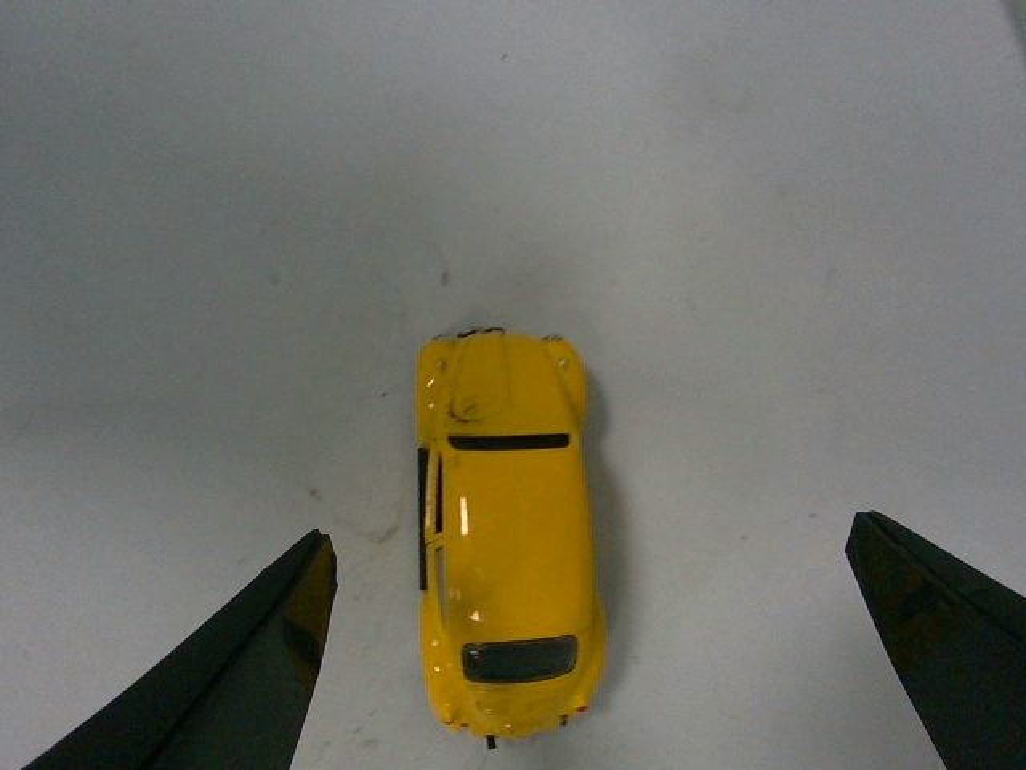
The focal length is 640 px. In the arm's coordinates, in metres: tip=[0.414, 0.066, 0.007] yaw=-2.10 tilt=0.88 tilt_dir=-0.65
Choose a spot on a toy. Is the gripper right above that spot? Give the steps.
Toy: at (505, 554)
Where the gripper would land: (517, 561)
Gap right in the picture ≈ -0.003 m
Gap up in the picture ≈ 0.001 m
Picture right, in the arm's axes = (cos(yaw), sin(yaw)) = (cos(-2.10), sin(-2.10)) = (-0.505, -0.863)
Picture up, in the arm's axes = (-sin(yaw), cos(yaw)) = (0.863, -0.505)
Move = gap right × picture right + gap up × picture up = -0.003 × (-0.505, -0.863) + 0.001 × (0.863, -0.505) = (0.002, 0.002) m
New position = tip + move = (0.414, 0.066) + (0.002, 0.002) = (0.416, 0.068) m
Distance to move = √(0.002² + 0.002²) = 0.003 m
Lined up (within 0.02 m)? 0.003 < 0.02, so yes
